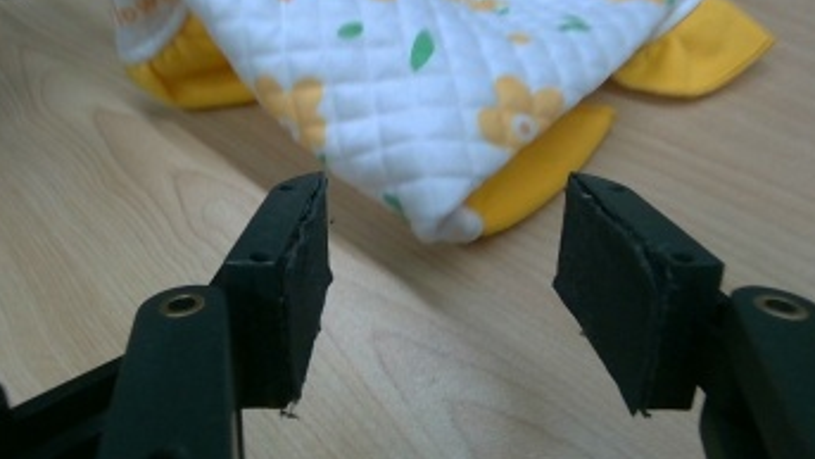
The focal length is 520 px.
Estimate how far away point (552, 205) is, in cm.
17.1
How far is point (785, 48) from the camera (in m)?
0.210
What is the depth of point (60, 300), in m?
0.160
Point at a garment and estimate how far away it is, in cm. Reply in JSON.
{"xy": [291, 8], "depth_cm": 15.1}
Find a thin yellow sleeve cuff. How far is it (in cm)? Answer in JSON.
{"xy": [690, 63], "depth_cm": 19.5}
